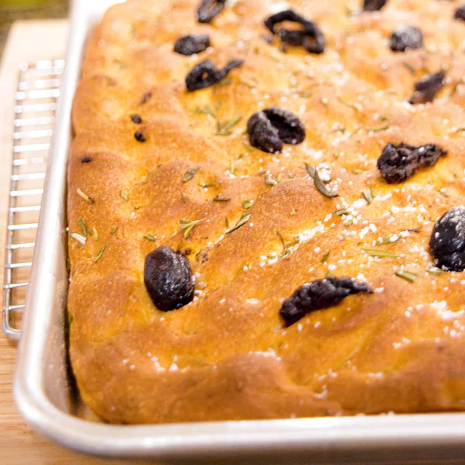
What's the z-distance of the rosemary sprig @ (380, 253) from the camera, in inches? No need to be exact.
about 11 inches
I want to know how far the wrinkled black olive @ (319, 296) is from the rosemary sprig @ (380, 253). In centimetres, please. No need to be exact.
about 3 centimetres
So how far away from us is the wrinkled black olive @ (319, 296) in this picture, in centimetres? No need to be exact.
about 26 centimetres
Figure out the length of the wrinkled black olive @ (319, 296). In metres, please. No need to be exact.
about 0.03 metres
